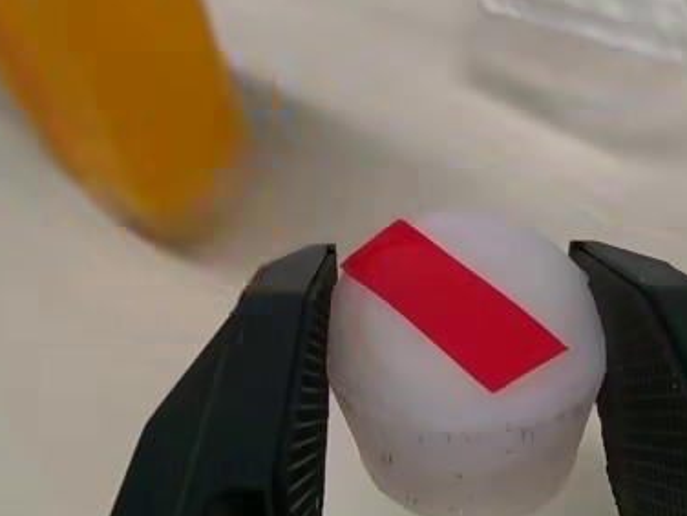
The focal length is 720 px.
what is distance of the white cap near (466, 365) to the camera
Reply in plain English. Looks like 80 mm.
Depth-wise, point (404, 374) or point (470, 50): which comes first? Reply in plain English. Point (404, 374) is closest.
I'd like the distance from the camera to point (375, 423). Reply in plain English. It's 84 mm away.
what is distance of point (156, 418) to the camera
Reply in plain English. I'd estimate 68 mm.
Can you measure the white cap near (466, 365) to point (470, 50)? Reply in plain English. It comes to 210 mm.
